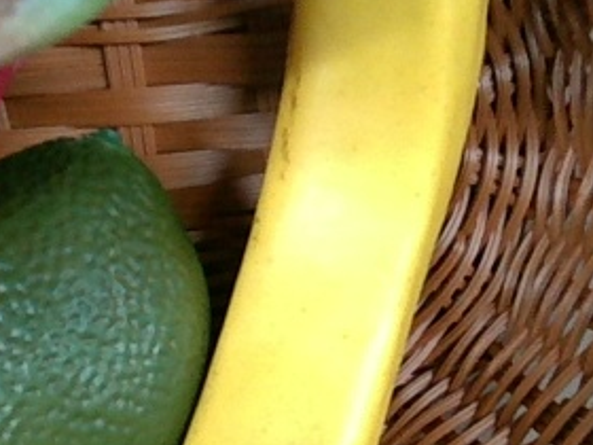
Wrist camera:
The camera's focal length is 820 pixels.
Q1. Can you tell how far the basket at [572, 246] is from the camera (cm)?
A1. 18.2 cm

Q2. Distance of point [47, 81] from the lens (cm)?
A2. 17.7 cm

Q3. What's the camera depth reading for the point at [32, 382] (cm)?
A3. 13.4 cm

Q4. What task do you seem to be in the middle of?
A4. Possibly picking or placing fruit-like items

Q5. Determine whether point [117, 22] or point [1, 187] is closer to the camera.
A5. Point [1, 187]

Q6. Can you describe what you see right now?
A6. I see a close-up of a smooth yellow banana-like object beside a bumpy green fruit-like object, in a brown woven basket.

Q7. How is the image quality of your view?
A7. Fairly soft and grainy, with bright highlights

